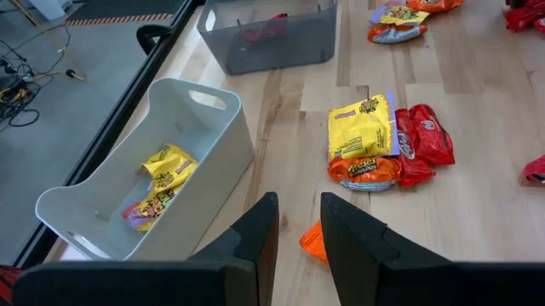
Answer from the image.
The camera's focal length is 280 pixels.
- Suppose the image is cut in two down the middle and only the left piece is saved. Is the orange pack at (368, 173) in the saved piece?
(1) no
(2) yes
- 1
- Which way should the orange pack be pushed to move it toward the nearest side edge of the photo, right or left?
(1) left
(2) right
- 2
